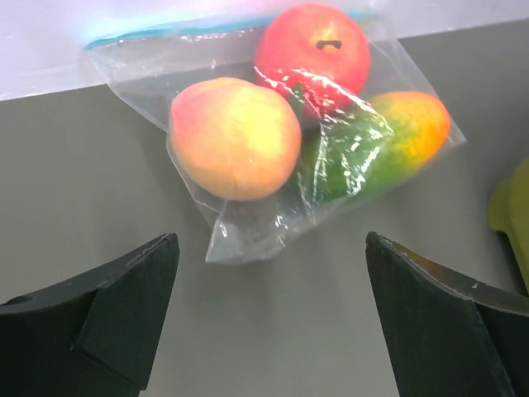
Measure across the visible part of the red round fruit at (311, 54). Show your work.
Physical size ≈ 7.2 cm
Edge pixels: (268, 27), (362, 87)
Size in the image = sqrt((362 - 268)^2 + (87 - 27)^2) = 112 px
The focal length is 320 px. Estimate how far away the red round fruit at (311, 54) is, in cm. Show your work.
Distance = focal length * physical size / size in the image = 320 * 7.2 / 112 = 20.6 cm
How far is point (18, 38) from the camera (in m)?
0.18
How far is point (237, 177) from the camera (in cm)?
17.2
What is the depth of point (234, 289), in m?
0.21
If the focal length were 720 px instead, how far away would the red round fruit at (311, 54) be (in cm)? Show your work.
Distance = focal length * physical size / size in the image = 720 * 7.2 / 112 = 46.3 cm
